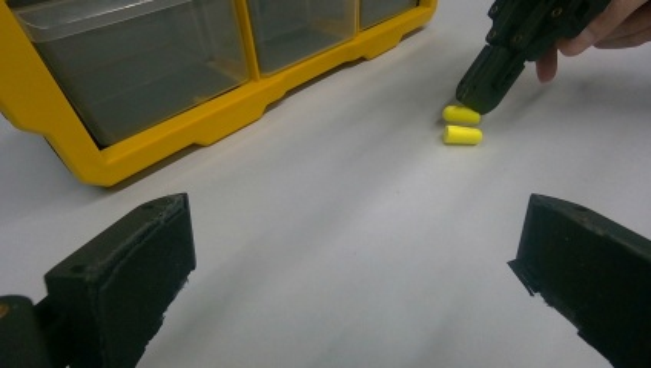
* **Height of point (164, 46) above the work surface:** 7.2 centimetres
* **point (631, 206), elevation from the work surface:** 0.0 centimetres
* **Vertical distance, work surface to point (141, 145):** 2.5 centimetres
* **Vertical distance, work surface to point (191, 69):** 5.2 centimetres
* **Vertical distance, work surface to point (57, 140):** 5.0 centimetres
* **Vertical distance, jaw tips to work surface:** 6.2 centimetres
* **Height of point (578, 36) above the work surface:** 6.8 centimetres
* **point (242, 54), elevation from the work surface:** 4.9 centimetres
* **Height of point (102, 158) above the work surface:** 2.9 centimetres
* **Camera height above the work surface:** 14.7 centimetres
